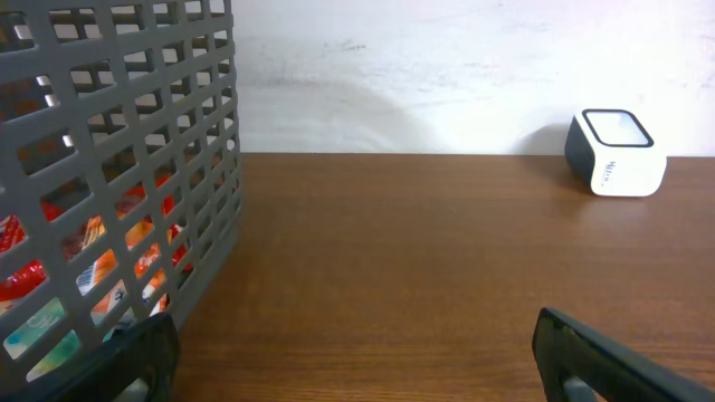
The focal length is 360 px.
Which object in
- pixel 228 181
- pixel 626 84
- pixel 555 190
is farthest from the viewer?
pixel 626 84

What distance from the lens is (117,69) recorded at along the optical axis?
183 millimetres

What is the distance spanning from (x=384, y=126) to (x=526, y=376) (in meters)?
0.446

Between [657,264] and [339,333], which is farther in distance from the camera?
[657,264]

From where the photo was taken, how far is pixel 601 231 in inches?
16.78

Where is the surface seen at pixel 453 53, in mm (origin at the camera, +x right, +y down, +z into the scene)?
(145, -228, 554)

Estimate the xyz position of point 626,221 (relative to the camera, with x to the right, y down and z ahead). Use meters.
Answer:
(0.331, 0.024, 0.444)

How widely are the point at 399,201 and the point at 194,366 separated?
1.012 ft

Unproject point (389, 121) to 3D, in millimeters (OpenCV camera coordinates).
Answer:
(52, -137, 616)

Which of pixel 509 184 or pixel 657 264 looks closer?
pixel 657 264

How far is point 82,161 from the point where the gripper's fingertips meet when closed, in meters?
0.155

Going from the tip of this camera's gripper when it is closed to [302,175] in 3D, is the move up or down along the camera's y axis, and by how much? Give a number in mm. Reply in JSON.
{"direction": "up", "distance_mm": 74}

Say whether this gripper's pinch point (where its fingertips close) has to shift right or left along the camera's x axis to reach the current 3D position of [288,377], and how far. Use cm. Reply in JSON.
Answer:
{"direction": "left", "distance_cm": 5.1}

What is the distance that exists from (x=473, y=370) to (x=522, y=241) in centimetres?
19.0

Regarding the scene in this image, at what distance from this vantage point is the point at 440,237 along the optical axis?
42.0cm

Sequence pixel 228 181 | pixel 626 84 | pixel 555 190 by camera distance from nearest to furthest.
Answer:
pixel 228 181
pixel 555 190
pixel 626 84

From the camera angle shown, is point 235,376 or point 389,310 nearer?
point 235,376

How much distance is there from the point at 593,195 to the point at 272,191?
1.475ft

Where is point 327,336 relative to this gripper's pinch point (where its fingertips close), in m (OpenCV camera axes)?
(-0.025, 0.078, 0.206)

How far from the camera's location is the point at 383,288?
35.0cm

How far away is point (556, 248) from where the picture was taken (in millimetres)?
400

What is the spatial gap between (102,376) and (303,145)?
0.595 metres

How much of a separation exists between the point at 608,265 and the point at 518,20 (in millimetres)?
365

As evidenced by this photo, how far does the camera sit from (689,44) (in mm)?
533

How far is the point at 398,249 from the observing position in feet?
1.317

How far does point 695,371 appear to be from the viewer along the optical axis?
272mm

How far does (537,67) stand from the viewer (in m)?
0.559
